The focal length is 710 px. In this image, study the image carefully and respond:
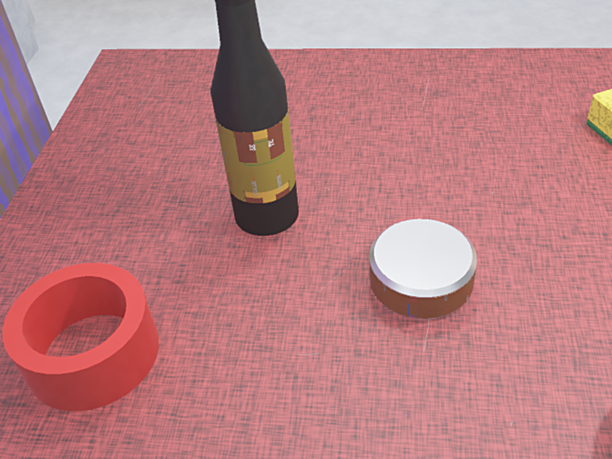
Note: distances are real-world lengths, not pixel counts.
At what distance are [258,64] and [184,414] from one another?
263 millimetres

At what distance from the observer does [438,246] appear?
56.7cm

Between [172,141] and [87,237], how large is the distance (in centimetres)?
15.1

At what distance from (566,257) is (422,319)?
0.143 meters

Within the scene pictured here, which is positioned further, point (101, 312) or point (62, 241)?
point (62, 241)

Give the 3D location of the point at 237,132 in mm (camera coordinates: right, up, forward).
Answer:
(-54, 76, 561)

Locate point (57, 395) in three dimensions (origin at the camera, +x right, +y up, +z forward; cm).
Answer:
(-17.7, -11.9, 51.0)

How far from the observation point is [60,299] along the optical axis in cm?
56.0

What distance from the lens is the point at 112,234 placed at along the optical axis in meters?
0.655

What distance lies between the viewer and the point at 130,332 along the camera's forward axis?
510mm

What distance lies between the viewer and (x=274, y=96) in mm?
549

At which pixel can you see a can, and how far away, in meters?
(422, 269), 0.551 meters

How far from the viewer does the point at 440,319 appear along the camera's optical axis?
0.559m

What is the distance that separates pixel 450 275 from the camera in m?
0.545

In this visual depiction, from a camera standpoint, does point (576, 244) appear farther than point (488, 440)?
Yes

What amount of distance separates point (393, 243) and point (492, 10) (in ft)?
5.759

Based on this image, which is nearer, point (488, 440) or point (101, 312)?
point (488, 440)

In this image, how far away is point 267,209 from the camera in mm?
617
